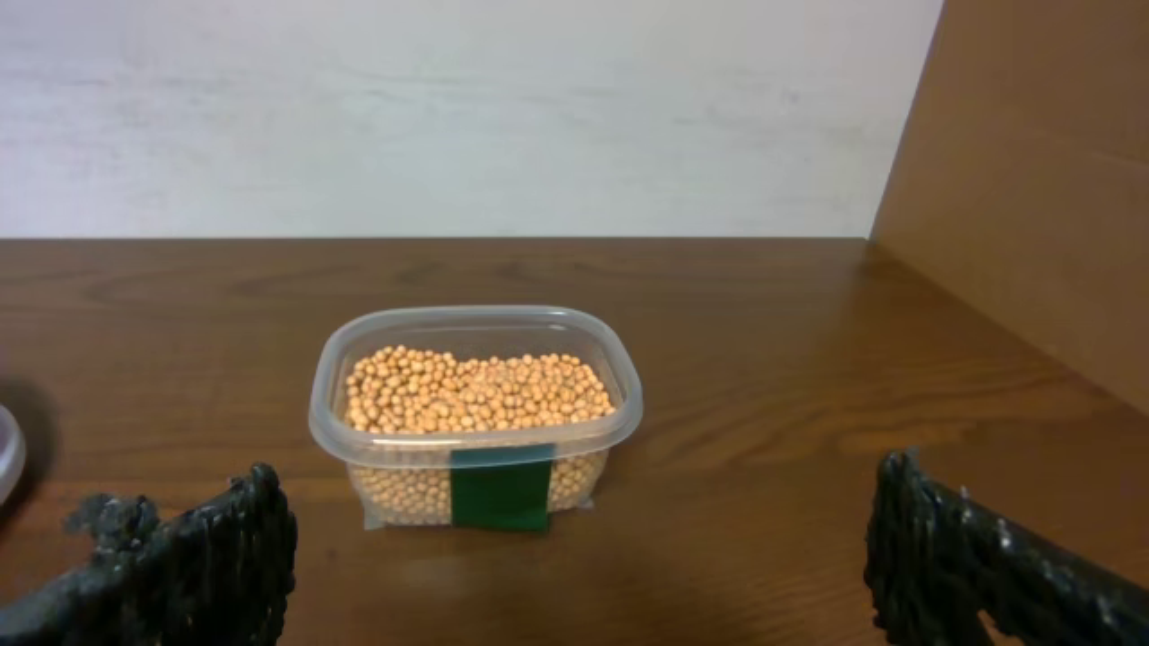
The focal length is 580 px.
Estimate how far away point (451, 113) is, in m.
0.55
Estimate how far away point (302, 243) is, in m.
0.57
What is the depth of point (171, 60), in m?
0.48
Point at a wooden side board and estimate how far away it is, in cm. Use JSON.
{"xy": [1015, 205], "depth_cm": 54.5}
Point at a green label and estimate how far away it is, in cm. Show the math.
Location: (496, 492)
Opposite edges: (451, 488), (548, 488)
Size in pixels = 548 − 451 = 97 px
Physical size ≈ 4.5 cm
Depth = focal length × physical size ÷ size in pixels = 580 × 4.5 ÷ 97 = 26.9 cm
